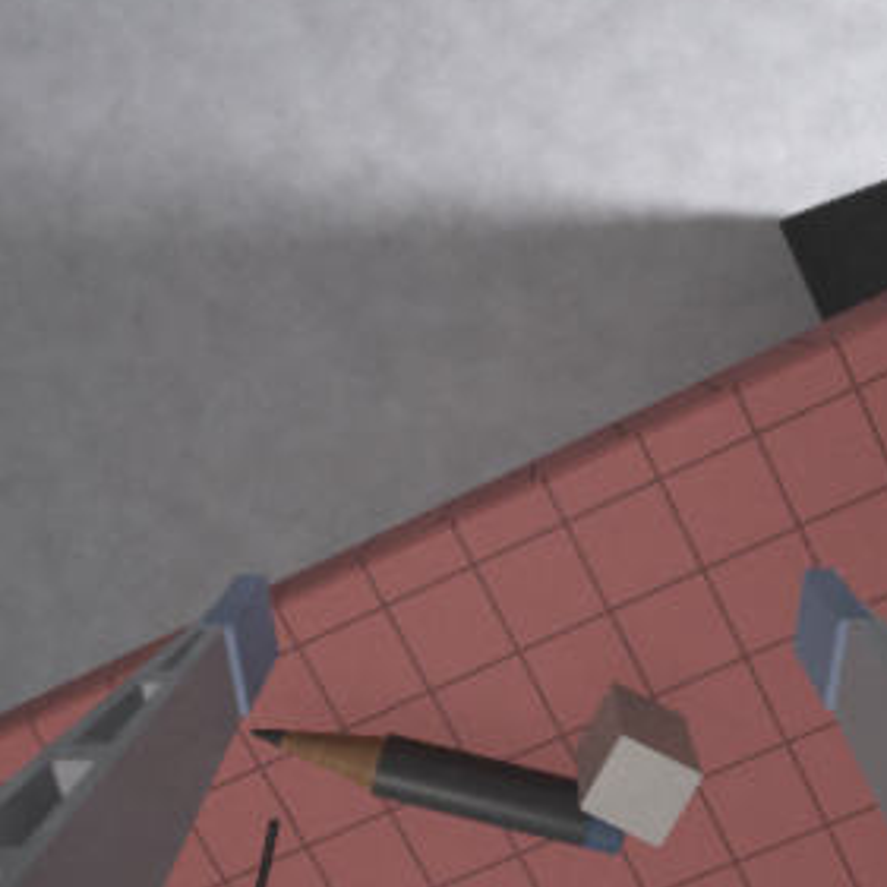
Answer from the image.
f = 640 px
pointing at the cube located at column 636, row 765: required horizontal and vertical move
No need to be exact. Tell me briefly.
=> Adjust 28 mm to the right and 76 mm down.
pointing at the marker located at column 456, row 784: required horizontal and vertical move
No need to be exact. Tell me briefly.
=> Adjust 22 mm to the left and 93 mm down.
pointing at the spot at column 847, row 838: required horizontal and vertical move
No need to be exact. Tell me briefly.
=> Adjust 97 mm to the right and 121 mm down.
